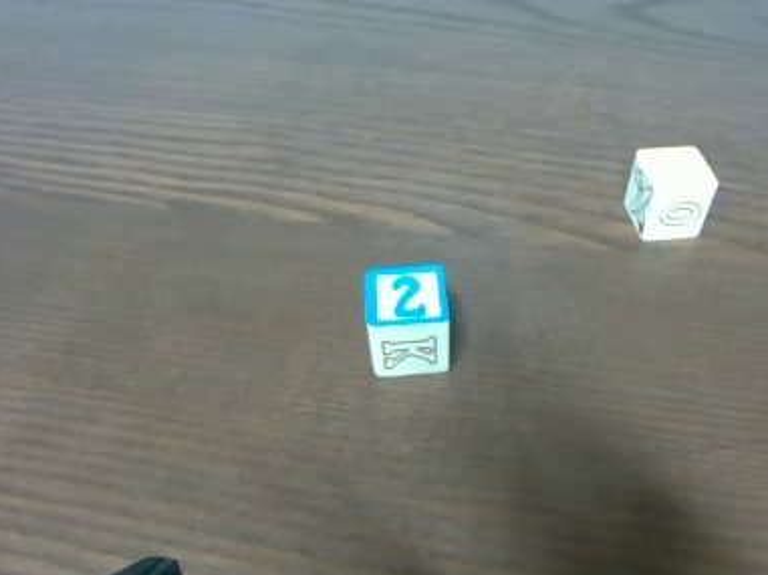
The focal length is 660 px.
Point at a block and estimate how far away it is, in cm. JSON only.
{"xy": [408, 309], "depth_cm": 23.6}
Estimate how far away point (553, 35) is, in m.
0.43
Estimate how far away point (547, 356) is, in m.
0.27
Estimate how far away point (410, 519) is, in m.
0.22
